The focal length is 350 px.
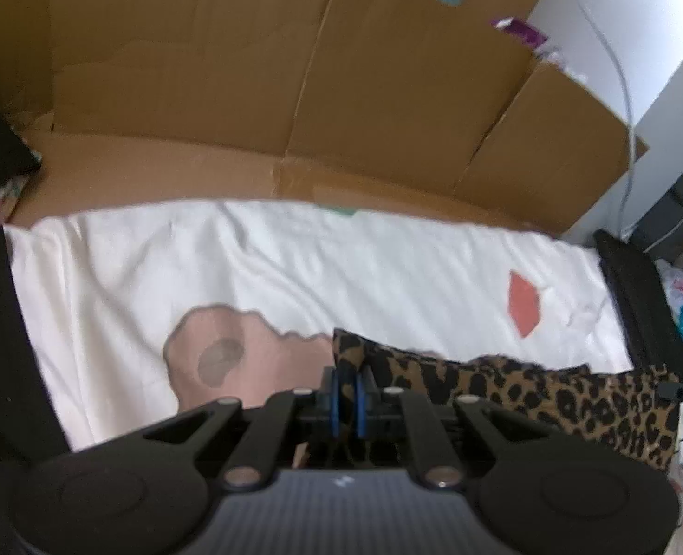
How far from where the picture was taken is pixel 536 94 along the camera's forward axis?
0.28 m

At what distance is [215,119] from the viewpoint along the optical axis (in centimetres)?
31.5

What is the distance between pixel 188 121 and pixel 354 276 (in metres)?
0.25

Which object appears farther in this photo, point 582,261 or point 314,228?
point 582,261

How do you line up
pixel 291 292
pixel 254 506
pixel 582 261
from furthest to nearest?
pixel 582 261, pixel 291 292, pixel 254 506

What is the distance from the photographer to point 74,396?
0.13 m

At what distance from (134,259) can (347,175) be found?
0.813 ft

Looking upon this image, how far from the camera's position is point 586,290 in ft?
1.19

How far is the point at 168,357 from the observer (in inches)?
6.94

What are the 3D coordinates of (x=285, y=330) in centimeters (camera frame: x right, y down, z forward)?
(-3.6, 3.4, 21.6)

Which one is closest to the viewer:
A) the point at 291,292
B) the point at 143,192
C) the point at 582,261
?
the point at 291,292

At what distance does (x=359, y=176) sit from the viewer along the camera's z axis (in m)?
0.38

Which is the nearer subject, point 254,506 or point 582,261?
point 254,506

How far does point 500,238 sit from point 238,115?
319 millimetres

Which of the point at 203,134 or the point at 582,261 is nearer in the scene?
the point at 203,134

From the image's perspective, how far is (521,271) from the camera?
34.4 cm

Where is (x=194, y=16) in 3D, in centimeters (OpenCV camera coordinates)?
(-13.6, -24.5, 22.7)

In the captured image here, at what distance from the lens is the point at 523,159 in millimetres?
358

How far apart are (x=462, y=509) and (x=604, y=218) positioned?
23.31 inches

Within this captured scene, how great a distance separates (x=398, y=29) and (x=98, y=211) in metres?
0.30

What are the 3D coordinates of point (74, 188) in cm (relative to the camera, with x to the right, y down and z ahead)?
(-25.8, -9.0, 24.7)

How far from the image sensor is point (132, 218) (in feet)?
0.72

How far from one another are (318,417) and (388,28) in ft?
1.04
